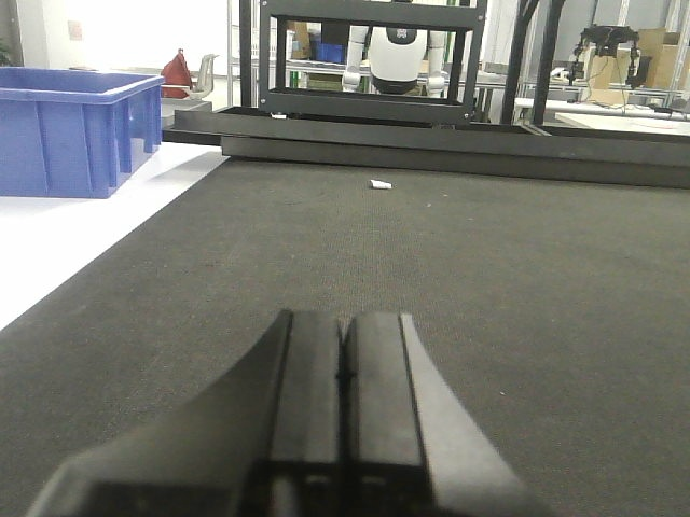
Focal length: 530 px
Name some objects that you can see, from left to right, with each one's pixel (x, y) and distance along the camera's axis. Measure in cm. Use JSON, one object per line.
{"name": "blue plastic bin", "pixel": [64, 133], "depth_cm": 78.8}
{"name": "black metal frame", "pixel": [533, 151], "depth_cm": 96.9}

